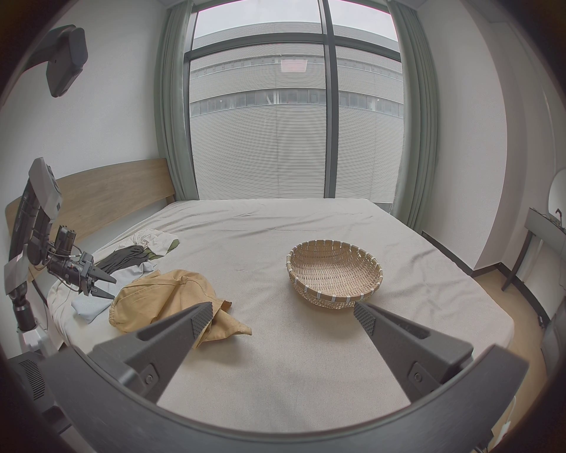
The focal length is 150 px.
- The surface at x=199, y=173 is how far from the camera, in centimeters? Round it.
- 142 centimeters
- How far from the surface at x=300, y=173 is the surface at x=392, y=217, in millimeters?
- 897 millimeters
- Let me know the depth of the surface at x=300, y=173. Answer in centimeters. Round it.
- 143 centimeters
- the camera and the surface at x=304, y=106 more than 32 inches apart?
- yes
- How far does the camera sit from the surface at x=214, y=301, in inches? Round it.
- 12 inches
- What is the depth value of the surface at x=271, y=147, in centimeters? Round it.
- 133 centimeters
